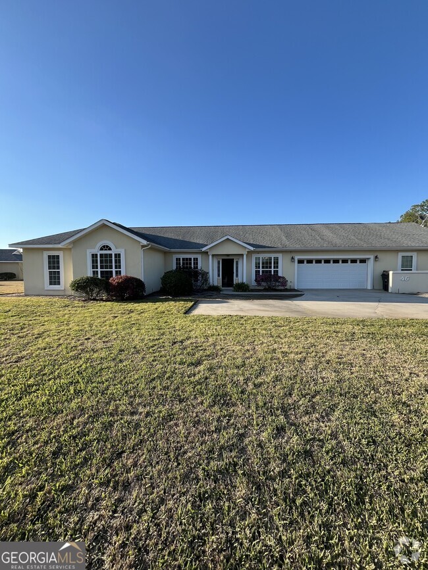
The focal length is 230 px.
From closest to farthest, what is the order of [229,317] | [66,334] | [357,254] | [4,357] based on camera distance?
1. [4,357]
2. [66,334]
3. [229,317]
4. [357,254]

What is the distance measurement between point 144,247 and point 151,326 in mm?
7244

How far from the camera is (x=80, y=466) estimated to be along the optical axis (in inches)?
83.9

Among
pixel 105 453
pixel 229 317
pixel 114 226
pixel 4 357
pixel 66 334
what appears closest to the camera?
pixel 105 453

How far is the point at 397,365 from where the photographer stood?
405cm

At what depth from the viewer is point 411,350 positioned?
15.4ft

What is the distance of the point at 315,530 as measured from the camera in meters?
1.62

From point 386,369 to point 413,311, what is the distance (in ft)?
21.1

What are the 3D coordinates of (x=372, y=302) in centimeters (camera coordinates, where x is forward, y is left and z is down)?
(1052, -719, 81)

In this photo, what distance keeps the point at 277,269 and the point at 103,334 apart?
1278cm

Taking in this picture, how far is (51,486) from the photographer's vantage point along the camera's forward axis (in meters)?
1.95

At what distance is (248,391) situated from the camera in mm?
3277

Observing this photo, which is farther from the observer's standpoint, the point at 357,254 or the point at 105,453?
the point at 357,254

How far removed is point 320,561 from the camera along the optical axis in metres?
1.47

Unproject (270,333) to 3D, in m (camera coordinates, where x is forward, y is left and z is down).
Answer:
(5.83, -1.43, 1.23)

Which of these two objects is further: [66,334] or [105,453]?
[66,334]

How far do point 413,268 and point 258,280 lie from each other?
1041 centimetres

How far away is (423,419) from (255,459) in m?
2.15

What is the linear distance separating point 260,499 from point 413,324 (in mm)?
7162

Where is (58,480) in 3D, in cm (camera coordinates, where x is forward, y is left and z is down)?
(201, 134, 170)

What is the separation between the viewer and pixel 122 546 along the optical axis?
60.8 inches

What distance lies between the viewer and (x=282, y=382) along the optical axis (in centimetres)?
351
